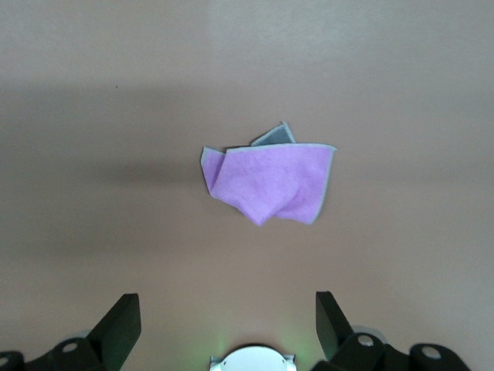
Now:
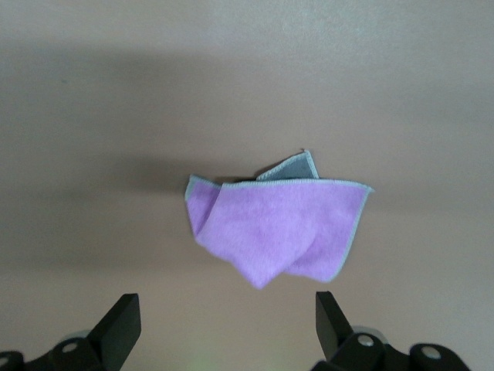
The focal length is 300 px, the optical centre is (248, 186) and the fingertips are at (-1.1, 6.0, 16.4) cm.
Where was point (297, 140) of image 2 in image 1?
[277, 116]
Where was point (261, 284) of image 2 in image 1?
[259, 221]
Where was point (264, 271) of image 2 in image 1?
[261, 212]
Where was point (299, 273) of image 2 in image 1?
[288, 216]
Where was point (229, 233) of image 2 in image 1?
[234, 185]
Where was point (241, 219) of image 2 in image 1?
[242, 174]
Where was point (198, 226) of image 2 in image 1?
[212, 183]
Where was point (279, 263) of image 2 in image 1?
[271, 206]
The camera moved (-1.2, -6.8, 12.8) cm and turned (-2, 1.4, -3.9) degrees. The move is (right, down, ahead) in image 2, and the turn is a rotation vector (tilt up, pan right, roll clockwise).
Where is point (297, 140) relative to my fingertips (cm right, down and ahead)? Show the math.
In image 1: (277, 116)
Lens distortion: small
Without the rotation = (277, 116) rotated by (2, -1.4, 3.9) degrees = (275, 107)
Parallax in y = 107 − 140 = -33 px
Pixels from centre = 107 − 186 = -79 px
Depth = (focal length × move down − pixels from centre × move ahead) / parallax = (300 × (-6.8) − (-79) × 12.8) / (-33) = (-2040 − (-1011.2)) / (-33) = -1028.8 / (-33) = 31.2 cm
Right of the camera = (x − centre x) × depth / focal length = (297 − 248) × 31.2 / 300 = 5.1 cm
Down from the camera = (y − centre y) × depth / focal length = (140 − 186) × 31.2 / 300 = -4.8 cm
Offset = (right, down, depth) − fingertips = (5.1, -4.8, 31.2) − (-1.1, 6.0, 16.4) = (6.2, -10.8, 14.8) cm
Would closing now pinch that exact spot? no
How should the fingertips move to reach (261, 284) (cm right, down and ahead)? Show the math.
In image 1: (259, 221)
Lens distortion: small
Without the rotation = (259, 221) rotated by (2, -1.4, 3.9) degrees = (250, 211)
Parallax in y = 211 − 284 = -73 px
Pixels from centre = 211 − 186 = 25 px
Depth = (focal length × move down − pixels from centre × move ahead) / parallax = (300 × (-6.8) − 25 × 12.8) / (-73) = (-2040 − 320) / (-73) = -2360 / (-73) = 32.3 cm
Right of the camera = (x − centre x) × depth / focal length = (261 − 248) × 32.3 / 300 = 1.4 cm
Down from the camera = (y − centre y) × depth / focal length = (284 − 186) × 32.3 / 300 = 10.6 cm
Offset = (right, down, depth) − fingertips = (1.4, 10.6, 32.3) − (-1.1, 6.0, 16.4) = (2.5, 4.6, 15.9) cm
Would closing now pinch that exact spot? no
